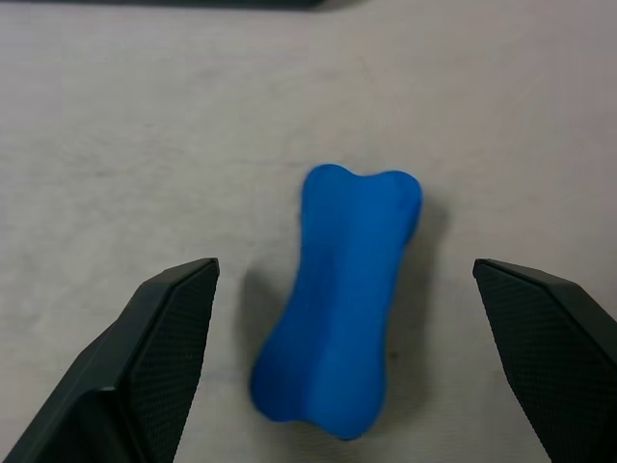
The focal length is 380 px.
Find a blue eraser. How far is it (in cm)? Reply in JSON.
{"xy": [320, 364], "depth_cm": 9.3}
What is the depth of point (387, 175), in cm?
11.8
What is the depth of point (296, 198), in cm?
13.1
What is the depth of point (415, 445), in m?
0.09
